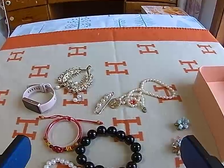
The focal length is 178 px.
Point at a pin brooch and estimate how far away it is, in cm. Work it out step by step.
Location: (103, 101)
Edges: (94, 112), (112, 91)
Size in the image = √((112 - 94)² + (112 - 91)²) = 28 px
Real size ≈ 5.1 cm
Depth = focal length · real size / size in the image = 178 · 5.1 / 28 = 32.4 cm
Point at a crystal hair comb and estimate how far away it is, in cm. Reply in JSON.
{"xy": [75, 78], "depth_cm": 36.5}
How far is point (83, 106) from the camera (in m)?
0.314
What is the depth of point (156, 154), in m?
0.242
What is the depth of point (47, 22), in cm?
57.3
